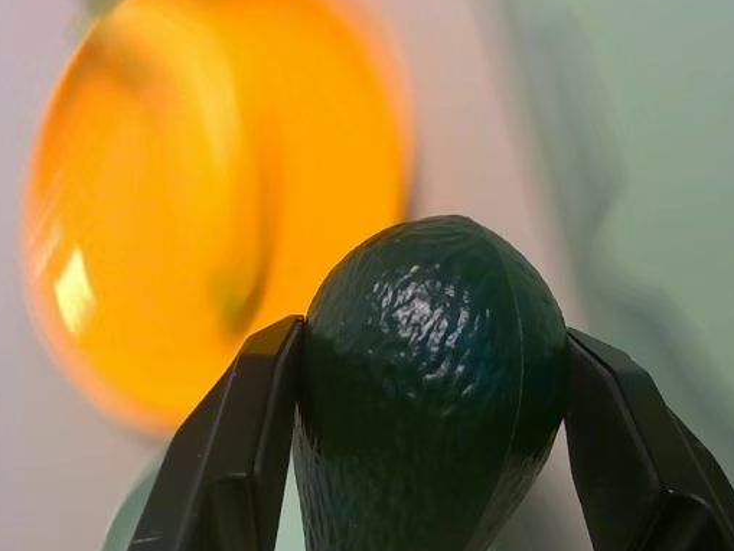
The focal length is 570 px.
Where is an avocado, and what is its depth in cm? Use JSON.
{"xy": [431, 398], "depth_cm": 9.9}
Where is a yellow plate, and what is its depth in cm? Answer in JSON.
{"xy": [224, 149], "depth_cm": 23.6}
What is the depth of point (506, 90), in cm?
21.3
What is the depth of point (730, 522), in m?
0.08
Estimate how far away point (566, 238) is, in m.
0.20
